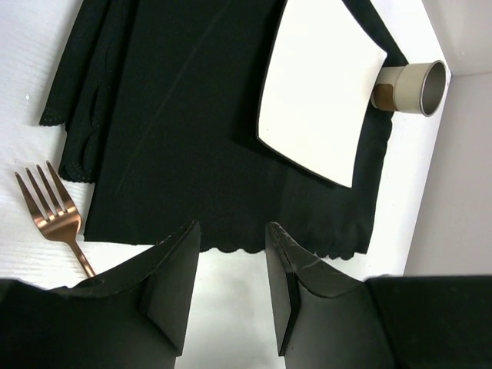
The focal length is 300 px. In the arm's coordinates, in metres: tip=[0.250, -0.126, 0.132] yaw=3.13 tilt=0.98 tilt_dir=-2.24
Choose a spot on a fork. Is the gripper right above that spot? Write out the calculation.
Fork: at (60, 224)
Where the gripper would land: (136, 189)
Offset right in the image ≈ -0.055 m
Offset up in the image ≈ -0.019 m
Image right, in the arm's axes = (cos(yaw), sin(yaw)) = (cos(3.13), sin(3.13)) = (-1.000, 0.012)
Image up, in the arm's axes = (-sin(yaw), cos(yaw)) = (-0.012, -1.000)
Move = offset right × image right + offset up × image up = -0.055 × (-1.000, 0.012) + (-0.019) × (-0.012, -1.000) = (0.055, 0.018) m
New position = tip + move = (0.250, -0.126) + (0.055, 0.018) = (0.305, -0.108) m
Distance to move = √(0.055² + 0.018²) = 0.058 m
Lined up (within 0.02 m)? 0.058 ≥ 0.02, so no
